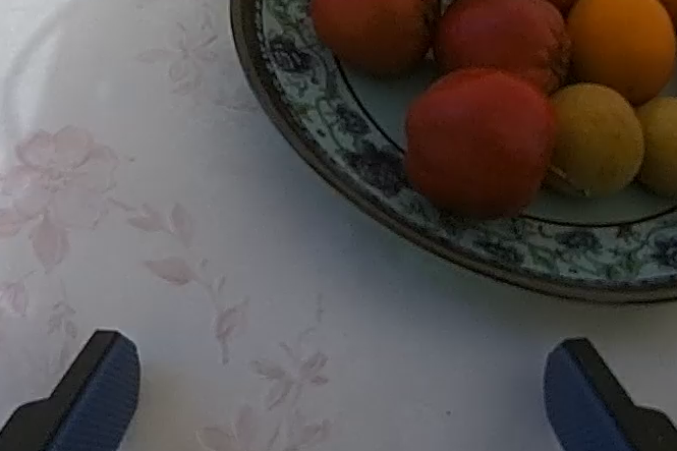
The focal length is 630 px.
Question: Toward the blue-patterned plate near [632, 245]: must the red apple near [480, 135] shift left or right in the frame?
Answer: right

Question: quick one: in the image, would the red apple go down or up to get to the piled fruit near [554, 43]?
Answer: up

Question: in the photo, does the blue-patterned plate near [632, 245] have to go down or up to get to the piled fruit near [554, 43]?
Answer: up

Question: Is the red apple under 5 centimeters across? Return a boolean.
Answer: true

